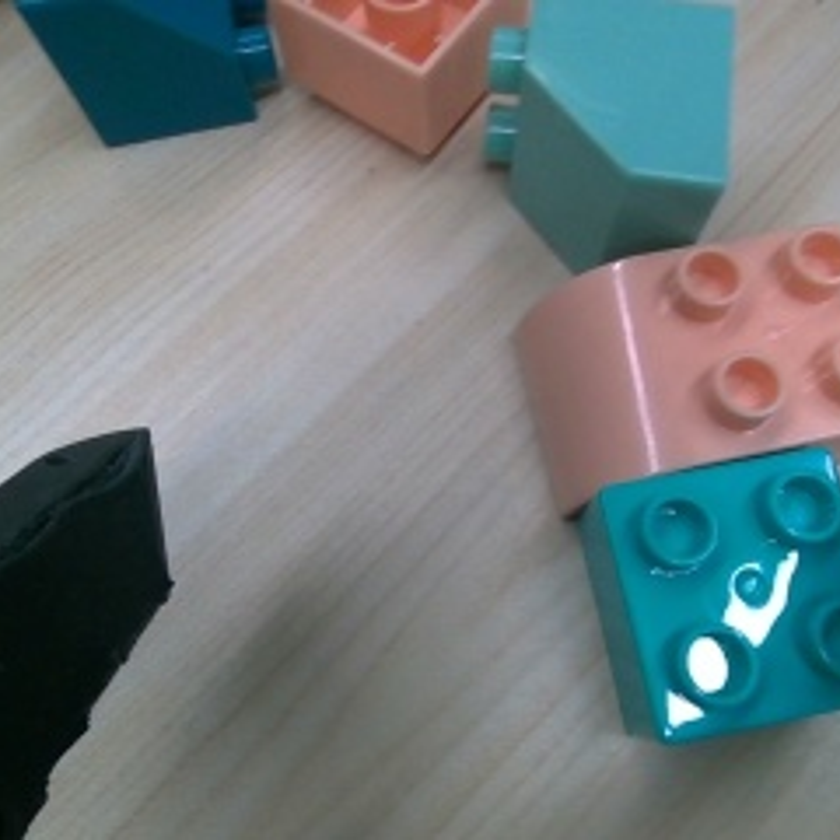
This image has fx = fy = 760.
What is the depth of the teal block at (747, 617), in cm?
9.0
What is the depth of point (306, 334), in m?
0.128
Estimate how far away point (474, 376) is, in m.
0.125
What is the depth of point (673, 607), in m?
0.093
